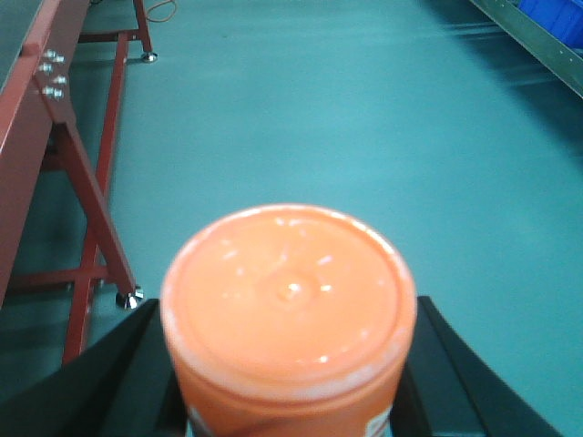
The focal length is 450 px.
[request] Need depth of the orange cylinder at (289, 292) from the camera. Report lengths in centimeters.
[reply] 9.4 centimeters.
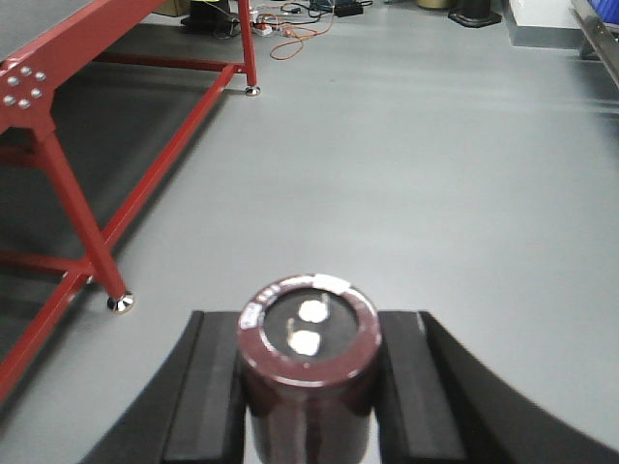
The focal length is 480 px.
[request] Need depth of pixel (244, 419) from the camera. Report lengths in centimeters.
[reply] 10.6 centimeters.
